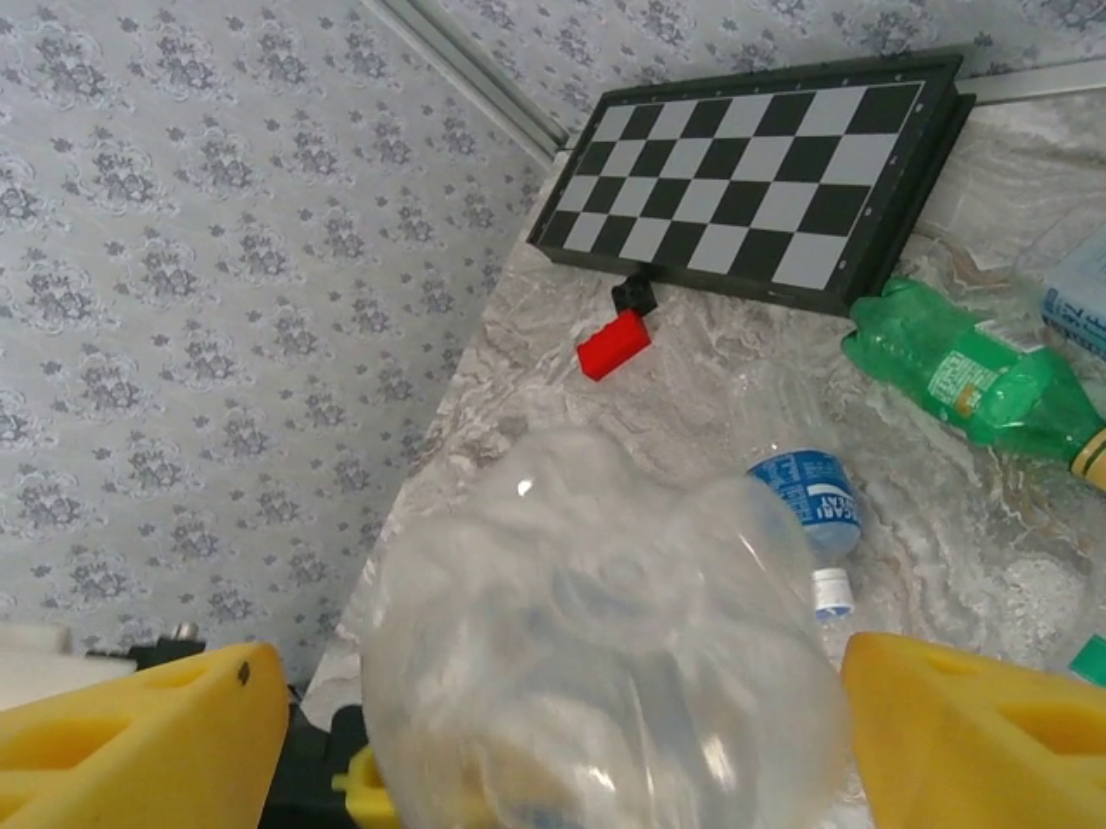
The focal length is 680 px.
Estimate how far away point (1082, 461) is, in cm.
31.8
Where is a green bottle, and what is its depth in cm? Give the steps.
Location: (996, 387)
Opposite edges: (962, 430), (1012, 333)
Span in pixels = √((1012 - 962)² + (430 - 333)²) = 109 px
Physical span ≈ 5.5 cm
Distance from the camera = focal length · physical span / span in pixels = 680 · 5.5 / 109 = 34.3 cm
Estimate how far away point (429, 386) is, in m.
0.821
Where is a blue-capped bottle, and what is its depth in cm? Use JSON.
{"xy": [781, 430], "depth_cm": 46.7}
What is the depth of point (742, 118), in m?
0.555
